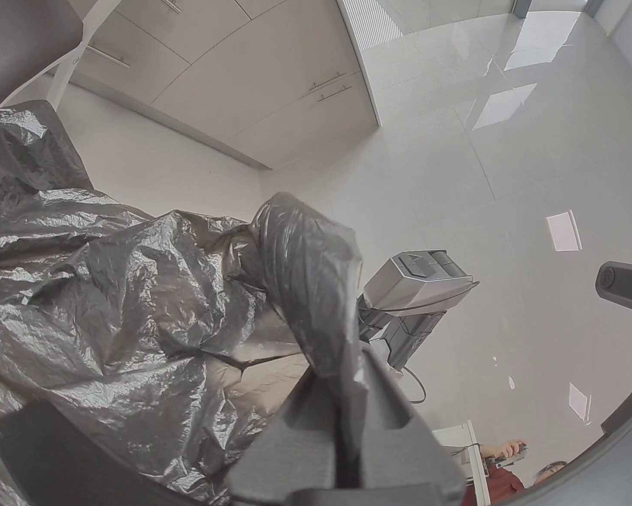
Question: Is distance camera to the spot at (457, 145) smaller than 200 centimetres?
Answer: yep

Question: Let me know the depth of the spot at (297, 166). Answer in cm. Answer in a sentence.
Answer: The spot at (297, 166) sits 121.4 centimetres from the camera.

Question: Depth of the spot at (521, 250) from the viewer (cm)? Answer in a sentence.
Answer: The spot at (521, 250) has a depth from the camera of 80.4 centimetres.

Question: Check: the spot at (419, 36) nearer than 50 centimetres to camera?
Answer: nope

